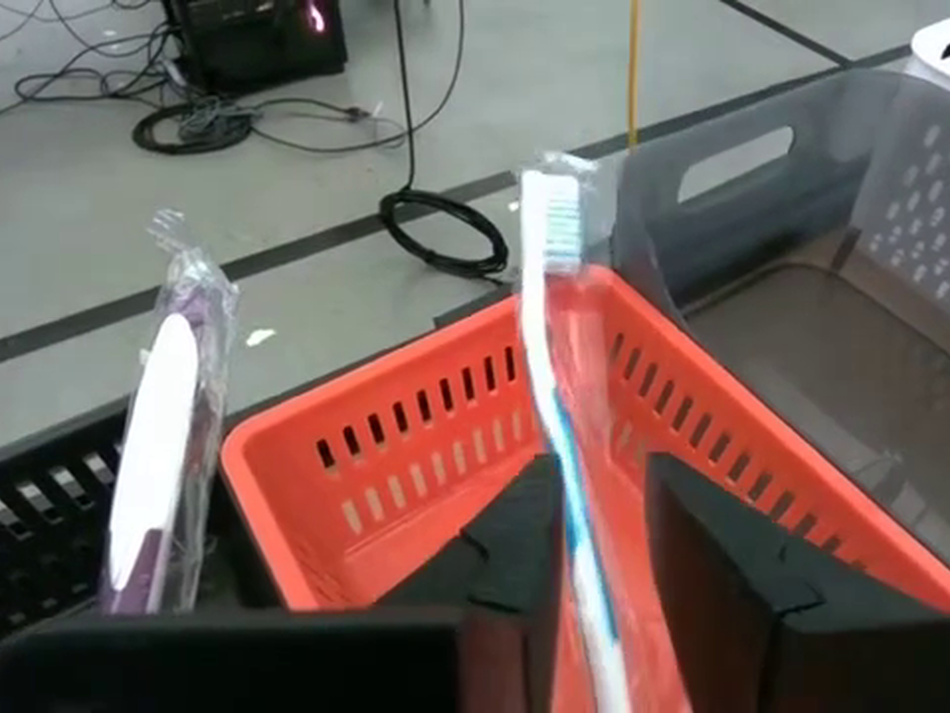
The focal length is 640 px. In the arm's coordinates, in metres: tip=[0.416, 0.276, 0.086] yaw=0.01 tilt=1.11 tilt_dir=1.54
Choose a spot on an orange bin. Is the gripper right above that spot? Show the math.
Orange bin: pixel (377, 428)
Where the gripper would land: (572, 572)
Offset right in the picture: about -0.050 m
Offset up in the picture: about 0.042 m
Picture right, in the arm's axes = (cos(yaw), sin(yaw)) = (cos(0.01), sin(0.01)) = (1.000, 0.010)
Picture up, in the arm's axes = (-sin(yaw), cos(yaw)) = (-0.010, 1.000)
Move = offset right * picture right + offset up * picture up = -0.050 * (1.000, 0.010) + 0.042 * (-0.010, 1.000) = (-0.050, 0.042) m
Goal = tip + move = (0.416, 0.276) + (-0.050, 0.042) = (0.366, 0.318) m
Distance to move = sqrt((-0.050)^2 + 0.042^2) = 0.065 m
Lined up (within 0.02 m)? 0.065 >= 0.02, so no
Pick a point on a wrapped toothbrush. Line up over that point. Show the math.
Wrapped toothbrush: pixel (565, 397)
Where the gripper would land: (572, 572)
Offset right in the picture: about -0.002 m
Offset up in the picture: about 0.045 m
Picture right, in the arm's axes = (cos(yaw), sin(yaw)) = (cos(0.01), sin(0.01)) = (1.000, 0.010)
Picture up, in the arm's axes = (-sin(yaw), cos(yaw)) = (-0.010, 1.000)
Move = offset right * picture right + offset up * picture up = -0.002 * (1.000, 0.010) + 0.045 * (-0.010, 1.000) = (-0.002, 0.045) m
Goal = tip + move = (0.416, 0.276) + (-0.002, 0.045) = (0.414, 0.321) m
Distance to move = sqrt((-0.002)^2 + 0.045^2) = 0.045 m
Already lined up (within 0.02 m)? 0.045 >= 0.02, so no
